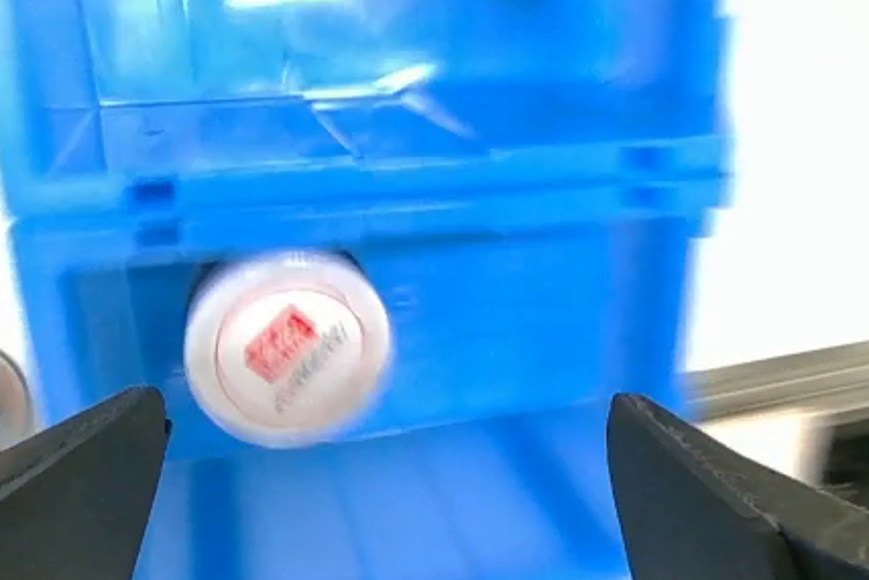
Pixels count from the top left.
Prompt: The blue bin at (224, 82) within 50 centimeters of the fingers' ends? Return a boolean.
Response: True

